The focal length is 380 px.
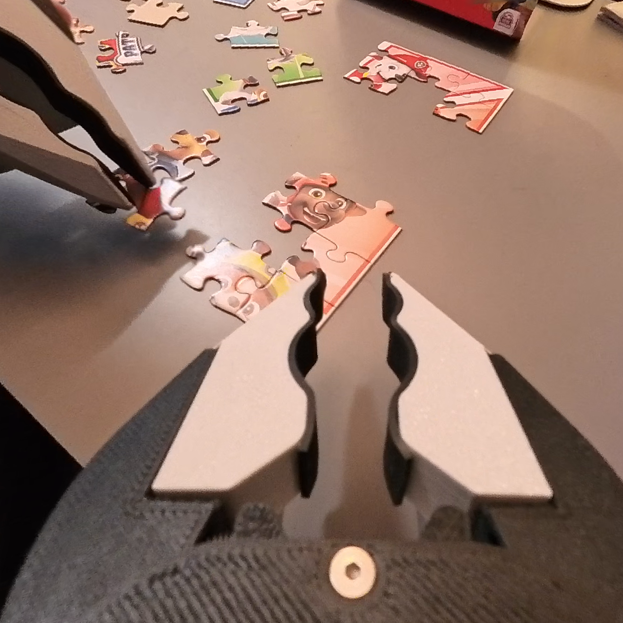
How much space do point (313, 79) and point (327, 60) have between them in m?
0.031

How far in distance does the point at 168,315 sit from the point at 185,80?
20.3cm

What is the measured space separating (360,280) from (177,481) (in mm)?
150

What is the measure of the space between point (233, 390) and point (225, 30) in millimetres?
359

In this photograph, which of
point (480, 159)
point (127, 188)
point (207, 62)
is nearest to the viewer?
point (127, 188)

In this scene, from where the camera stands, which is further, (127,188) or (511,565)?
(127,188)

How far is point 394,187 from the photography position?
234 mm

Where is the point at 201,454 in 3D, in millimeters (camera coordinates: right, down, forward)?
(-19, 26, 72)

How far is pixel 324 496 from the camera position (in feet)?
0.498

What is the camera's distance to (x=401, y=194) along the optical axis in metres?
0.232

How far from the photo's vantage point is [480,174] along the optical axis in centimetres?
23.6

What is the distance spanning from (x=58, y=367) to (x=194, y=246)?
84mm

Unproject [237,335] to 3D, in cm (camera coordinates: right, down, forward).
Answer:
(-1.8, 0.6, 10.2)

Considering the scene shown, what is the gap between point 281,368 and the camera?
0.090 metres

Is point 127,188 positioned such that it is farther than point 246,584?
Yes

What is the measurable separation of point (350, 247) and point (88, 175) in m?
0.127

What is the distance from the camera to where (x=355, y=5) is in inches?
13.85

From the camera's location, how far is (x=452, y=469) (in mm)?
65

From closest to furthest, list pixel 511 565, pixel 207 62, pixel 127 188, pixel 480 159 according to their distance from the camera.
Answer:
1. pixel 511 565
2. pixel 127 188
3. pixel 480 159
4. pixel 207 62

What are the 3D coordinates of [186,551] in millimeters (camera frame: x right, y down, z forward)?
(-18, 35, 58)

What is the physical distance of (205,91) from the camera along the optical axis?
0.287 m

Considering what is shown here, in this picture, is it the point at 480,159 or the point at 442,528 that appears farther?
the point at 480,159

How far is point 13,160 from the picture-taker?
0.558 ft
